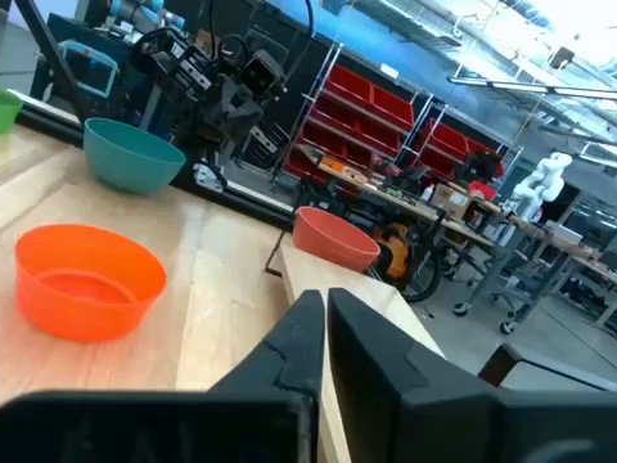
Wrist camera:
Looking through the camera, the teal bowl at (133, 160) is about 21.9 inches away.
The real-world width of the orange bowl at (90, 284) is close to 4.5 inches.
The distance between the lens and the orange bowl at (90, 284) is 14.9 inches.
